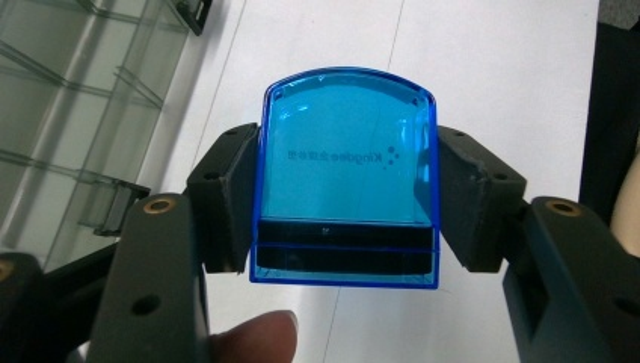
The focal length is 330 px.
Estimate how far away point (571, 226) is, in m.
0.068
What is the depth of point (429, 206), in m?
0.090
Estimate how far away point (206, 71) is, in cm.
19.0
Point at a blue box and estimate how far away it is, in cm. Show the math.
Pixel: (347, 210)
Endpoints: (343, 285), (351, 69)
Apparent span = √((351 − 343)² + (285 − 69)²) = 216 px
True span ≈ 5.9 cm
Distance from the camera = focal length × true span / apparent span = 330 × 5.9 / 216 = 9.0 cm
